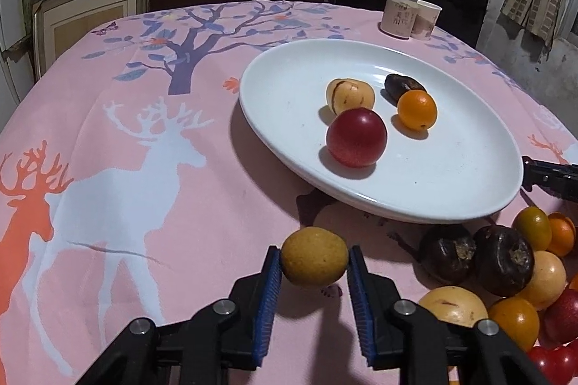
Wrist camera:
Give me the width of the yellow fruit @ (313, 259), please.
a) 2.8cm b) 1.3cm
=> a)
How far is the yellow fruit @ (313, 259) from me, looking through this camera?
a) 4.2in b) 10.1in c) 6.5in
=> a)
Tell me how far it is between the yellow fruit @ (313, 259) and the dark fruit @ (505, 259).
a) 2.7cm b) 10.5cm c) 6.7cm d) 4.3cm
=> b)
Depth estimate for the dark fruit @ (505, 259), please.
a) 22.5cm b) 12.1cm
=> b)
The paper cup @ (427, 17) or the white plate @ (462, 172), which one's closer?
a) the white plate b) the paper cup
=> a)
